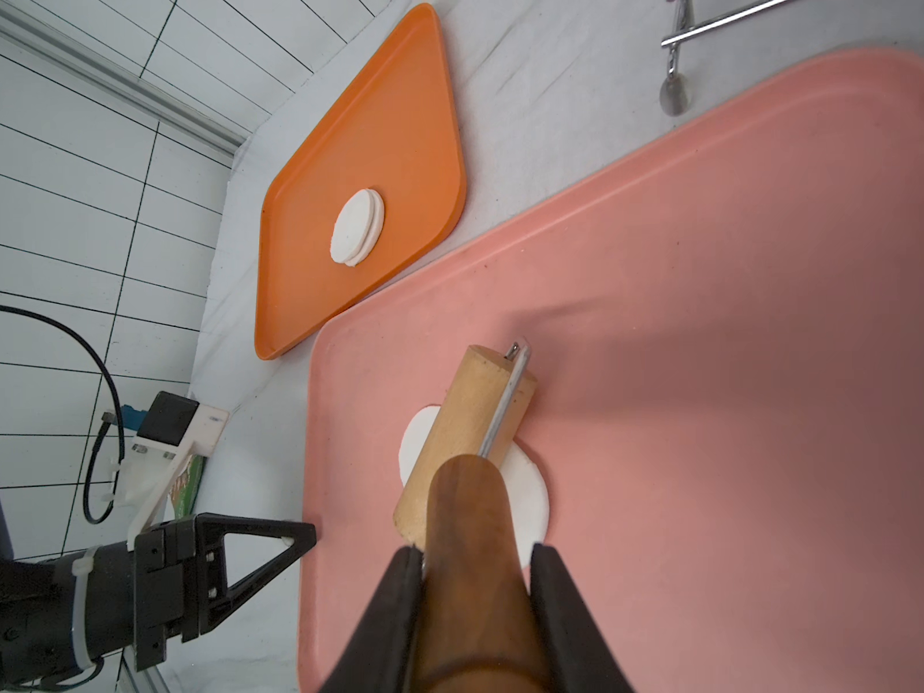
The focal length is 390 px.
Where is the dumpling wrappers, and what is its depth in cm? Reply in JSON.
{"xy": [356, 226], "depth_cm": 31.5}
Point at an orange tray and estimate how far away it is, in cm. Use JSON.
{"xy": [395, 120], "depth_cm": 32.3}
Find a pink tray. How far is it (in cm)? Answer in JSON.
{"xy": [780, 359], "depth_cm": 13.9}
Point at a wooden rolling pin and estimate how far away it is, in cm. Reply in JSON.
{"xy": [464, 432], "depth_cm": 17.3}
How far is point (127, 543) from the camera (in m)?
0.227
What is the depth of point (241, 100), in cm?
59.0
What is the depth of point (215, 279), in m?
0.579
